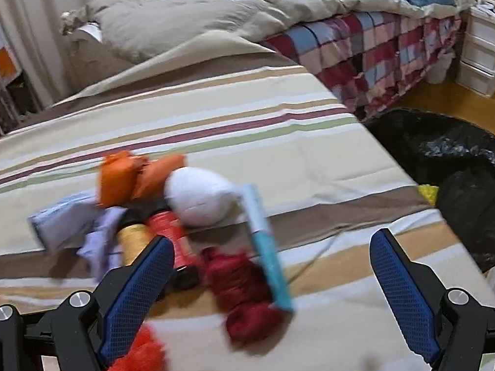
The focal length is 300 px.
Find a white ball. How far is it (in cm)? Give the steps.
Pixel: (201, 197)
Endpoints: (198, 228), (204, 169)
Size in the image = sqrt((204 - 198)^2 + (228 - 169)^2) = 59 px
Actual size ≈ 4.2 cm
Depth = focal length * actual size / size in the image = 300 * 4.2 / 59 = 21.4 cm
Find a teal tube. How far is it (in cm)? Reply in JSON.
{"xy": [267, 246], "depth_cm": 17.5}
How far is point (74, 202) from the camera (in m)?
0.194
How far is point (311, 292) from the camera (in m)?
0.167
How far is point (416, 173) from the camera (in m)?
0.434
